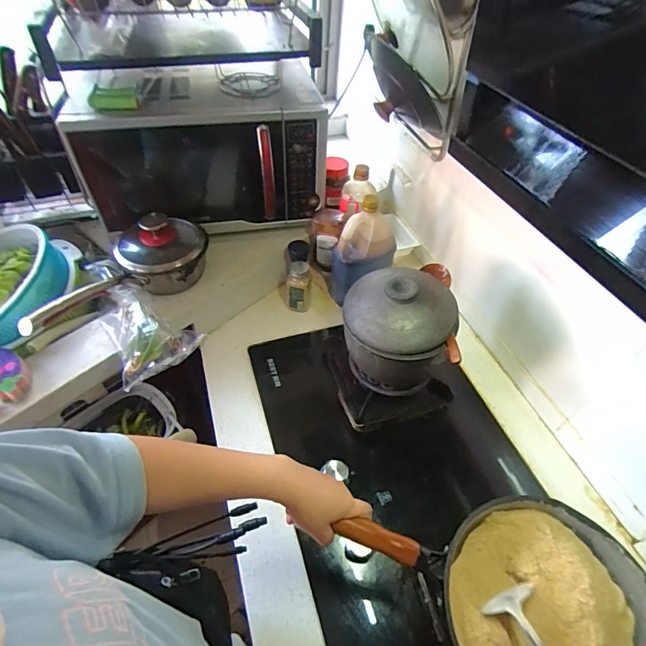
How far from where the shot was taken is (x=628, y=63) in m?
1.187

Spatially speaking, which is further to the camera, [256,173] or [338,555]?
[256,173]

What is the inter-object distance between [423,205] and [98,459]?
2.916 ft

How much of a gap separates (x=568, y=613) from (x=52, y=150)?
3.849ft

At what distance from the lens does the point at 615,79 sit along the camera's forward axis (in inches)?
48.22

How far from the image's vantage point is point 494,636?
43.7cm

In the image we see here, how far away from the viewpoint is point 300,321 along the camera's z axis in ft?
2.953

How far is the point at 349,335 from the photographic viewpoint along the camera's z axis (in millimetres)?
641

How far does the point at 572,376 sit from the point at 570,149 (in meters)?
0.370

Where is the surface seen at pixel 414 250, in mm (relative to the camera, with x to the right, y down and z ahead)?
(247, -197, 1073)

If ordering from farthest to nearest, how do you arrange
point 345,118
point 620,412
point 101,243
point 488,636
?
point 345,118, point 101,243, point 620,412, point 488,636

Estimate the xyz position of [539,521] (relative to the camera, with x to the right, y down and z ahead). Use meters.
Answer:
(0.285, 0.260, 0.520)

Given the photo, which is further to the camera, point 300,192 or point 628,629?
point 300,192

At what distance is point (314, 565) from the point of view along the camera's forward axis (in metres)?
0.600

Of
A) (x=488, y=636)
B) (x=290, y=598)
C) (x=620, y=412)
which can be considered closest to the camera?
(x=488, y=636)

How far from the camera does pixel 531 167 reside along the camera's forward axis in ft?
1.999

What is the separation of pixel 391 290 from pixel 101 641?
1.708 feet

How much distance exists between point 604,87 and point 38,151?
5.185 feet

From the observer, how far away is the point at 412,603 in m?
0.560

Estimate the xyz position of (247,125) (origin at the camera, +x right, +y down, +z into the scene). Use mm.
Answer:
(-144, -375, 751)

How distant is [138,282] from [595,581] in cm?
82.6

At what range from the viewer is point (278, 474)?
408mm

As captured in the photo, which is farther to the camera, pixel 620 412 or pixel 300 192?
pixel 300 192
